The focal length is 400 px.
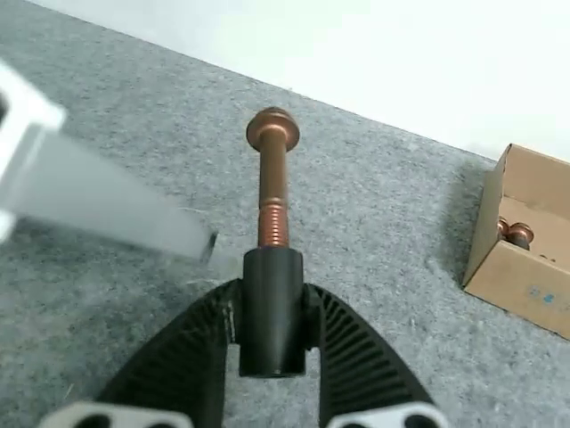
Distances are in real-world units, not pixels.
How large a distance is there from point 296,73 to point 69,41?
325 millimetres

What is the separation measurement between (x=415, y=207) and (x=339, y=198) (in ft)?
0.235

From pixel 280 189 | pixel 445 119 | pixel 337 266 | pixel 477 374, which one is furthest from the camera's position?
pixel 445 119

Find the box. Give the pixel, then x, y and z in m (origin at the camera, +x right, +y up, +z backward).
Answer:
(513, 267), at (0.142, -0.034, -0.263)

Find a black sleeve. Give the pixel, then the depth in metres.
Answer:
(272,308), 0.116 metres

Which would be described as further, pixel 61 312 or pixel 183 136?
pixel 183 136

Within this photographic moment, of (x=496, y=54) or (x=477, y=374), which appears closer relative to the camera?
(x=477, y=374)

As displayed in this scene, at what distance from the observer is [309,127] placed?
1.505ft

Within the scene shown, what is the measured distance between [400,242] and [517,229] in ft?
0.319

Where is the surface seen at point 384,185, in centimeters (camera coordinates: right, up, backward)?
(8.6, 2.8, -39.0)

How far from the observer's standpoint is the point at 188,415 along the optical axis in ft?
0.254

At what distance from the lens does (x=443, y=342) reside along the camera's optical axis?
0.260m

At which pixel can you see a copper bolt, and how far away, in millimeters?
(272,178), 145 millimeters

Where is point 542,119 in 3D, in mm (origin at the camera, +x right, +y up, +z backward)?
(248, 95, -404)

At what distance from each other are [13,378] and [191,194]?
0.174 metres

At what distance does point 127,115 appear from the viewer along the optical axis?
1.361ft

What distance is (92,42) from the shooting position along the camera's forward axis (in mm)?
552

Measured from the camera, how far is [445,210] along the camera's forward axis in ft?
1.233

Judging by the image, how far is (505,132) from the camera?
424mm

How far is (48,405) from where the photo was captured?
0.633 ft
